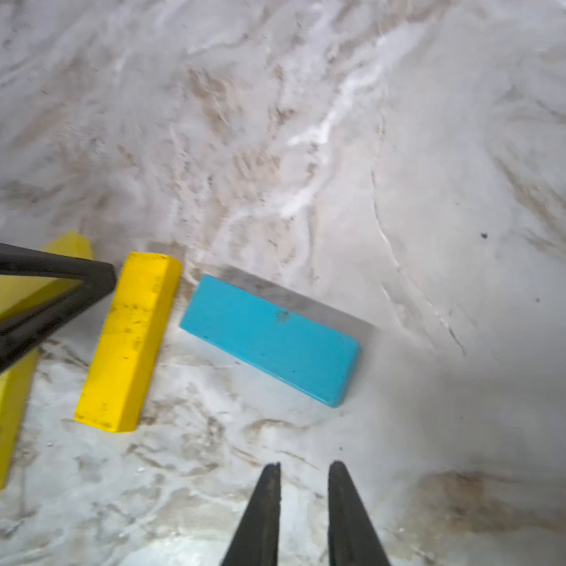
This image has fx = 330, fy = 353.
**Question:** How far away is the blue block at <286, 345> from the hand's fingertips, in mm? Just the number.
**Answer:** 64

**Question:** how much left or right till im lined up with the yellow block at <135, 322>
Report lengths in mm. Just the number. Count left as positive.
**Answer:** 92

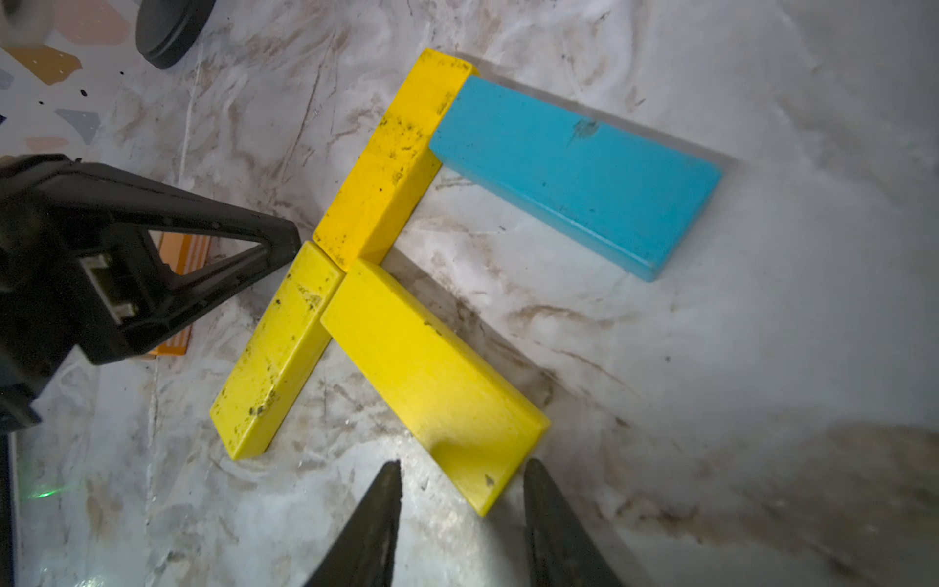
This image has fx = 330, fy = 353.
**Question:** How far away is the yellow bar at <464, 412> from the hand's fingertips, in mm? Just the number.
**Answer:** 17

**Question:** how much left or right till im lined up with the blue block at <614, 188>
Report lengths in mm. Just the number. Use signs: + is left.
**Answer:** -41

